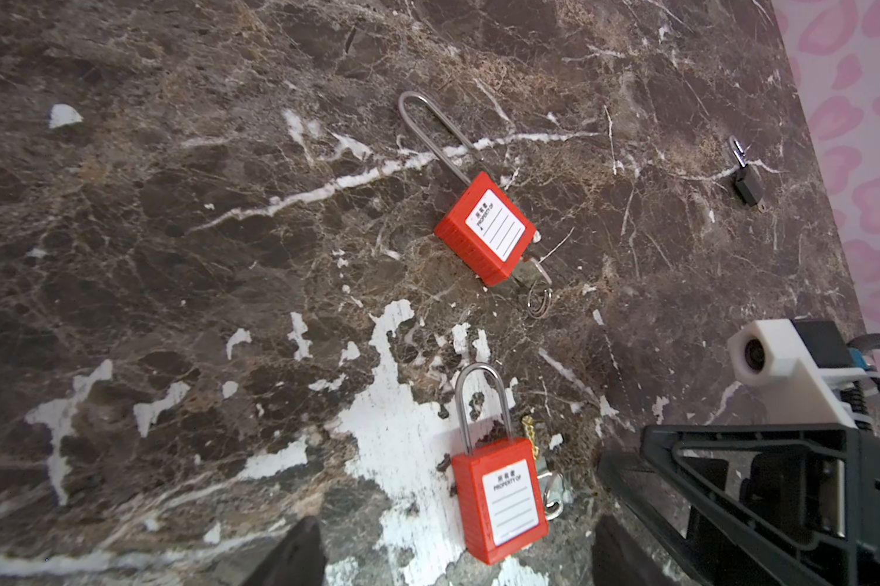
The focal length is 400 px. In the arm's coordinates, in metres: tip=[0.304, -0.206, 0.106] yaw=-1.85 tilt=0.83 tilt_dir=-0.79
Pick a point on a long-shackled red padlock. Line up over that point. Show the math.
Long-shackled red padlock: at (495, 471)
Going straight down, the gripper lands at: (346, 483)
Gap right in the picture: about 0.066 m
Gap up in the picture: about 0.003 m
Picture right, in the arm's axes = (cos(yaw), sin(yaw)) = (cos(-1.85), sin(-1.85)) = (-0.276, -0.961)
Picture up, in the arm's axes = (-sin(yaw), cos(yaw)) = (0.961, -0.276)
Move = gap right * picture right + gap up * picture up = 0.066 * (-0.276, -0.961) + 0.003 * (0.961, -0.276) = (-0.015, -0.064) m
Goal = tip + move = (0.304, -0.206) + (-0.015, -0.064) = (0.289, -0.270) m
Length of the move = sqrt((-0.015)^2 + (-0.064)^2) = 0.066 m
Lined up already (within 0.02 m)? 0.066 >= 0.02, so no
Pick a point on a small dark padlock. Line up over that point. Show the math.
Small dark padlock: at (746, 182)
Going straight down, the gripper lands at: (346, 483)
Gap right in the picture: about 0.372 m
Gap up in the picture: about 0.231 m
Picture right, in the arm's axes = (cos(yaw), sin(yaw)) = (cos(-1.85), sin(-1.85)) = (-0.276, -0.961)
Picture up, in the arm's axes = (-sin(yaw), cos(yaw)) = (0.961, -0.276)
Move = gap right * picture right + gap up * picture up = 0.372 * (-0.276, -0.961) + 0.231 * (0.961, -0.276) = (0.119, -0.421) m
Goal = tip + move = (0.304, -0.206) + (0.119, -0.421) = (0.423, -0.627) m
Length of the move = sqrt(0.119^2 + (-0.421)^2) = 0.437 m
Lined up already (within 0.02 m)? 0.437 >= 0.02, so no
